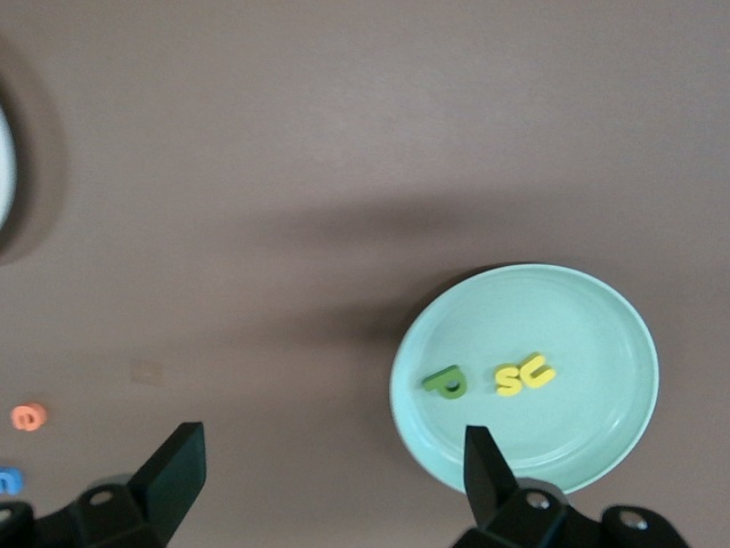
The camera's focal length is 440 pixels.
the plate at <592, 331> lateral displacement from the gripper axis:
Right 7.3 inches
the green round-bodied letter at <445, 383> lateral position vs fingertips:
Right 2.9 inches
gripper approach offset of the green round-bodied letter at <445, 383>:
7.2 inches
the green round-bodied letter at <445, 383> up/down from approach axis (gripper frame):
Down 1.9 inches
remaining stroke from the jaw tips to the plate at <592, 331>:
6.8 inches
